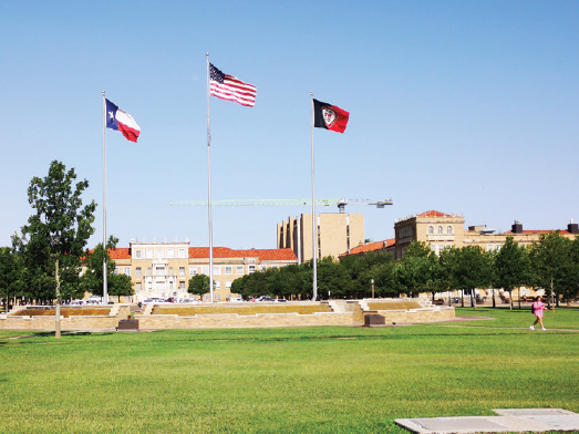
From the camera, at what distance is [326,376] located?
15.2 meters

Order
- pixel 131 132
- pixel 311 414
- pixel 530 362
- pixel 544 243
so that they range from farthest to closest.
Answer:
pixel 544 243 → pixel 131 132 → pixel 530 362 → pixel 311 414

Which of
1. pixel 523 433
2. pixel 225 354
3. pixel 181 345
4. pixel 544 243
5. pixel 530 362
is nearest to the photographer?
pixel 523 433

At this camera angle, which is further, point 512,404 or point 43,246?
point 43,246

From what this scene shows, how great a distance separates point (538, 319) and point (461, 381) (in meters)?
22.7

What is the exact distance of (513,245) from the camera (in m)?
73.6

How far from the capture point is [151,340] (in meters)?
30.9

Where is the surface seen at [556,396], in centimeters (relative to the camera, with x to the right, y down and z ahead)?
(465, 314, 1198)

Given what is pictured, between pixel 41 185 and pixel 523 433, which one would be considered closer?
pixel 523 433

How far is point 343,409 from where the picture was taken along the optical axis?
35.9ft

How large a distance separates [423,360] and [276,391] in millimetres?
7165

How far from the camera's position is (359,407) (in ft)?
36.1

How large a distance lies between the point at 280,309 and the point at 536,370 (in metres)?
32.0

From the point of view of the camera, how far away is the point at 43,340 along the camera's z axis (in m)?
32.3

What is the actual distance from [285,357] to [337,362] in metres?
2.50

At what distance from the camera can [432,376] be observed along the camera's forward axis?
15.0m

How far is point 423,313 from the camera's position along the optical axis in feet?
160

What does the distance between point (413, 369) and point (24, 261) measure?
25572 millimetres

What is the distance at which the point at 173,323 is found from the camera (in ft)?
143

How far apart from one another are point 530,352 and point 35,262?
82.3 feet

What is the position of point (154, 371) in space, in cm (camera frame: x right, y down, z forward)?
(-331, 379, 1684)

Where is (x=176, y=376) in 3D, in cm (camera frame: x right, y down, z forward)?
(-256, 363, 1558)

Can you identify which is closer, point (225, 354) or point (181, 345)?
point (225, 354)
